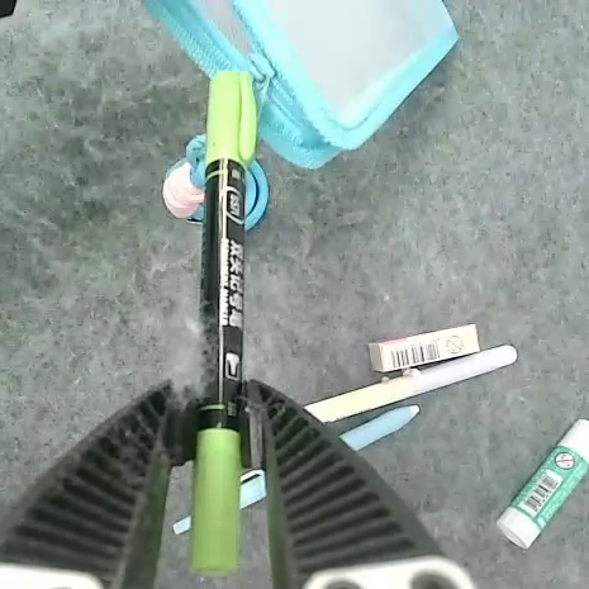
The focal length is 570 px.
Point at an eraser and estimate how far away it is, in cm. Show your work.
Pixel: (423, 348)
Edges: (370, 359), (477, 339)
Apparent size = √((477 - 370)² + (359 - 339)²) = 109 px
Real size ≈ 6.3 cm
Distance = focal length × real size / apparent size = 570 × 6.3 / 109 = 32.9 cm
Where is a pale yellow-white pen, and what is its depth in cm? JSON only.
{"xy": [412, 384], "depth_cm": 31.6}
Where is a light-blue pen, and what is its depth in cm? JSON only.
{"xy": [374, 430], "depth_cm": 31.0}
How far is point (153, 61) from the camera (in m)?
0.298
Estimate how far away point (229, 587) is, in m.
0.288
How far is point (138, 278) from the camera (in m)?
0.289
